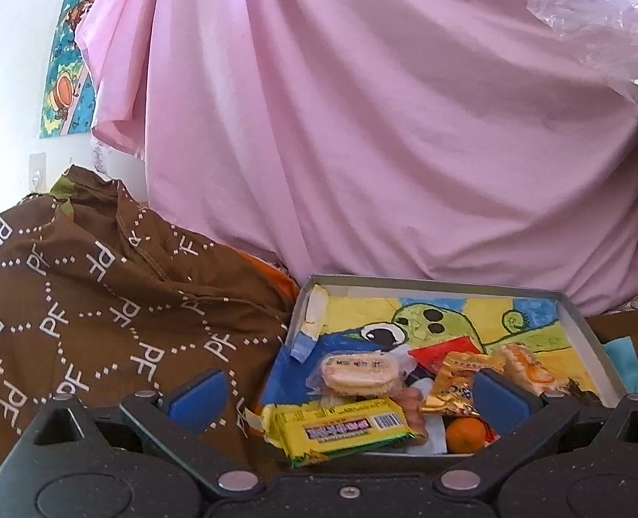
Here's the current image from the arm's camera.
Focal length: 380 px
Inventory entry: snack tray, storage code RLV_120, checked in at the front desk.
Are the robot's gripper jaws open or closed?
They are open.
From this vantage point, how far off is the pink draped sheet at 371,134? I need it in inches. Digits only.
18.0
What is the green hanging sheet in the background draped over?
The hanging sheet is pink, not green; what's under it can't be seen.
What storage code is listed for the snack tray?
The storage code listed for the snack tray is RLV_120.
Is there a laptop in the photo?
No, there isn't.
